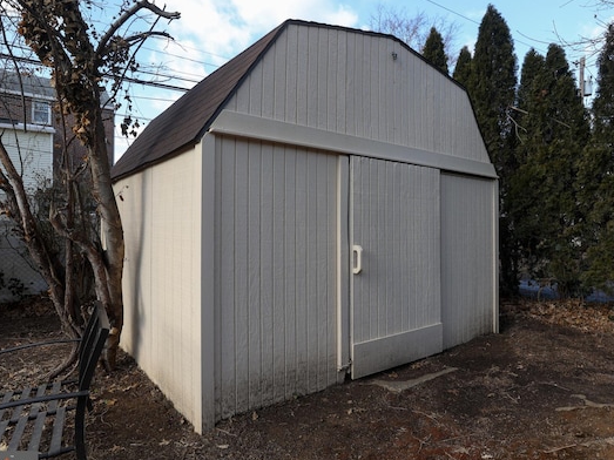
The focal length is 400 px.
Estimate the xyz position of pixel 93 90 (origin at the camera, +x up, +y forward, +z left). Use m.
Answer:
(1.23, 3.68, 1.88)

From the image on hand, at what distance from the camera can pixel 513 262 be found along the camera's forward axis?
23.6 feet

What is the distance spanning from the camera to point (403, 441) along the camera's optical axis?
2.73 meters

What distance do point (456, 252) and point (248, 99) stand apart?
3.29 metres

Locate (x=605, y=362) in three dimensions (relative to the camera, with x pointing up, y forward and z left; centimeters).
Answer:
(-145, 424, -328)

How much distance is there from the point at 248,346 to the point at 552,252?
5565 mm

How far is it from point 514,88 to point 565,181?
2.38 m

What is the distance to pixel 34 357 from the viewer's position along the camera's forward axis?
4791 millimetres

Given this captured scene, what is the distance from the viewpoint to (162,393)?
12.0ft

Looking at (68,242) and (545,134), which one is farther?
(545,134)

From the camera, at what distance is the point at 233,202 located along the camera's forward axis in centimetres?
307

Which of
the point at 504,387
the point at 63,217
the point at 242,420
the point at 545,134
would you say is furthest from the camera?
the point at 545,134

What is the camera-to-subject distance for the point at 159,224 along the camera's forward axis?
3.87 meters

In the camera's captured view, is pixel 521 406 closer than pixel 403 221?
Yes

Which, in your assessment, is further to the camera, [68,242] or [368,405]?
[68,242]

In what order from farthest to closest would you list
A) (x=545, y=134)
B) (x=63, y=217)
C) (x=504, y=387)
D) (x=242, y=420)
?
(x=545, y=134), (x=63, y=217), (x=504, y=387), (x=242, y=420)

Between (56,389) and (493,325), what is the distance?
510 centimetres

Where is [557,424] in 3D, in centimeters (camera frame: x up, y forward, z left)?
(-142, 285, -183)

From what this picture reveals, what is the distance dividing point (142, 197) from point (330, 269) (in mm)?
2201

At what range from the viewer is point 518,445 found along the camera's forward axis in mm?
2592

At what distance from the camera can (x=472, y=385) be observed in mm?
3717

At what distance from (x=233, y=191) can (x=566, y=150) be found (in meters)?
5.78

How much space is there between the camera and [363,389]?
3631mm
